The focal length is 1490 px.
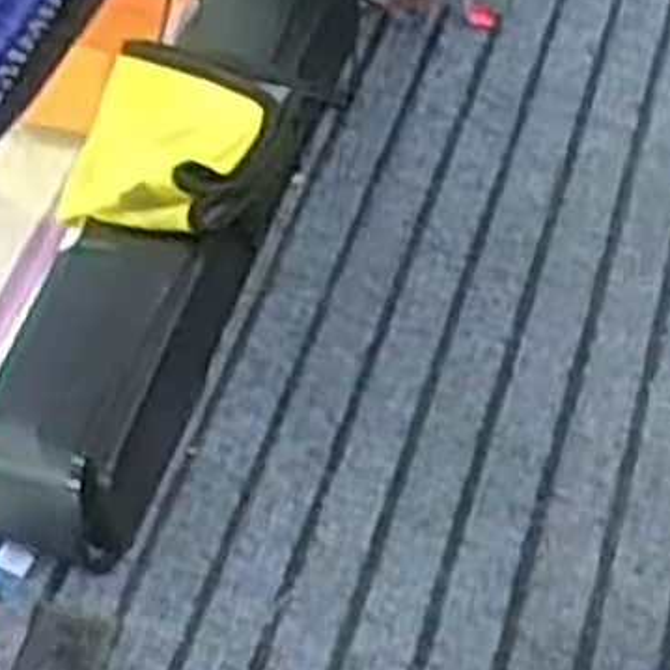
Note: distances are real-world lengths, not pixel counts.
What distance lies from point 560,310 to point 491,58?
21.6 centimetres

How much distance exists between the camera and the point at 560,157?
91.7 cm

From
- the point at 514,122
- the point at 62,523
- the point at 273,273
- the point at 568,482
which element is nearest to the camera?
the point at 62,523

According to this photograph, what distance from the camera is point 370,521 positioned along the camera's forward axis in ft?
2.411

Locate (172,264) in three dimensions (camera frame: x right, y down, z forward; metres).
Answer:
(-0.081, -0.035, 0.744)

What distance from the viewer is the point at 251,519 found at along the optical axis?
2.430 feet

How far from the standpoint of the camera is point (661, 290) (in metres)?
0.849

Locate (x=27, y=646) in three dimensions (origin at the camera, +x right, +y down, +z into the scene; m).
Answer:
(-0.143, 0.145, 0.680)

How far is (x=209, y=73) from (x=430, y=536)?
282 millimetres

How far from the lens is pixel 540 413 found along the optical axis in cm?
79.3

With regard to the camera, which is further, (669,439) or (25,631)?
(669,439)

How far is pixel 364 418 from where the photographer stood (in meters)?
0.778

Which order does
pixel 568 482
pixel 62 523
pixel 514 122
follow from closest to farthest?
pixel 62 523
pixel 568 482
pixel 514 122

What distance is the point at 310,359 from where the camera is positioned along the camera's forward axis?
807mm

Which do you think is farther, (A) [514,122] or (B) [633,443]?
(A) [514,122]

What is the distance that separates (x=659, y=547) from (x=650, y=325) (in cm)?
15.0

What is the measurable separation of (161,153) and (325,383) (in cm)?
14.9

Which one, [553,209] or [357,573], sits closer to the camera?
[357,573]

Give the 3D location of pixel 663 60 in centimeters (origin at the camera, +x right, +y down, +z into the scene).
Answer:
(20.7, -17.3, 97.2)

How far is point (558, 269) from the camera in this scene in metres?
0.864

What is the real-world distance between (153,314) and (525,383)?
0.209 metres

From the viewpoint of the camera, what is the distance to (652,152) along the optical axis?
92.1 centimetres

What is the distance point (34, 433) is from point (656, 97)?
0.472 meters
